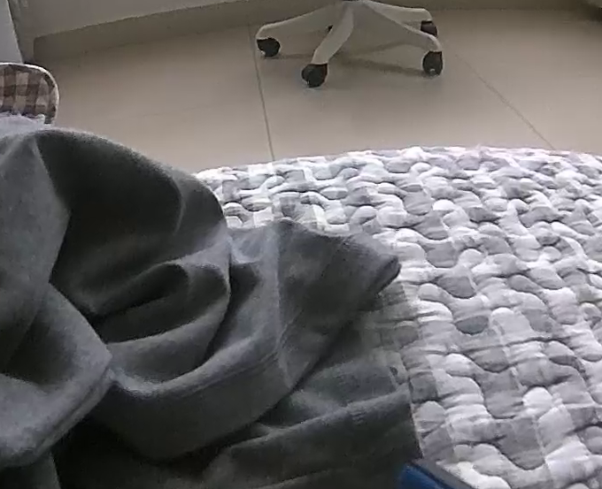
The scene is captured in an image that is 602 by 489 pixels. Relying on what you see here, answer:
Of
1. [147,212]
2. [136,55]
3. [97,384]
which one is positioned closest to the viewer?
[97,384]

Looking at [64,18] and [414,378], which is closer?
[414,378]

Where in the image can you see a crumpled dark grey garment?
(89, 328)

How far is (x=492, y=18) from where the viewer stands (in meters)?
2.242

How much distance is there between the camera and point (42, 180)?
22.9cm

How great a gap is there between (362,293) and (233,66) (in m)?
1.767

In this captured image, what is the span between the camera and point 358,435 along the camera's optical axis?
219 mm

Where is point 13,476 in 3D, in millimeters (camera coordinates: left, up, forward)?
(90, -73, 186)

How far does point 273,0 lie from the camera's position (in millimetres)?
2307

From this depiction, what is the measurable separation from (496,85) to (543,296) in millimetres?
1526

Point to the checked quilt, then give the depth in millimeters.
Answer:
[579, 318], 297 millimeters

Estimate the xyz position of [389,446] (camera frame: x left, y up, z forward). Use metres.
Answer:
(-0.031, -0.068, 0.217)

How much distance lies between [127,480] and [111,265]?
9.2cm

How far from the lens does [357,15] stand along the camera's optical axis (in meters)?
1.870

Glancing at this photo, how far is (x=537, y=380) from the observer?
26.4 centimetres

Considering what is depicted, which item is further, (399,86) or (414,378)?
(399,86)

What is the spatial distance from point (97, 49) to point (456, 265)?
2.209 metres

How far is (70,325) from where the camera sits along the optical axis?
0.689 feet

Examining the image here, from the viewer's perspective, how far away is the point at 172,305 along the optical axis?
259 millimetres
